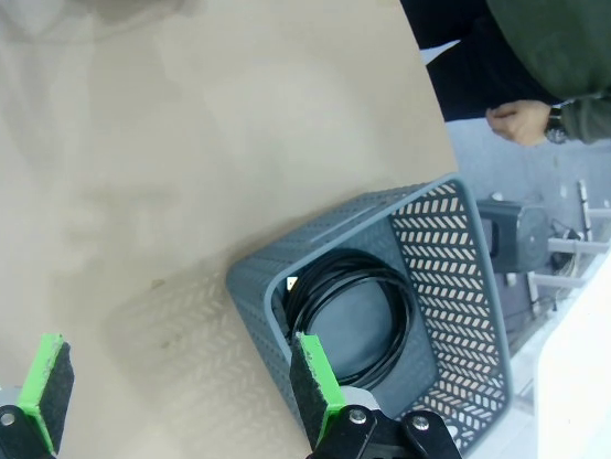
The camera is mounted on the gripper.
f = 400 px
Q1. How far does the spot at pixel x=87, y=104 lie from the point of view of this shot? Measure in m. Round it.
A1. The spot at pixel x=87, y=104 sits about 0.35 metres away.

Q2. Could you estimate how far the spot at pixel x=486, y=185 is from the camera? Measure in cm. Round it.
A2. The spot at pixel x=486, y=185 sits about 159 centimetres away.

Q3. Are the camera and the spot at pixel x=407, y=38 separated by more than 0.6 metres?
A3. Nope

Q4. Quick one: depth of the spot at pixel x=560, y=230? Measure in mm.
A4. It's 1688 millimetres away.

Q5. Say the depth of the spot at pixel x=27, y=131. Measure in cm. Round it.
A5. Around 32 centimetres.

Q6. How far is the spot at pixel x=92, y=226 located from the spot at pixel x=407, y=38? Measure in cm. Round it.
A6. I'd say 37 centimetres.

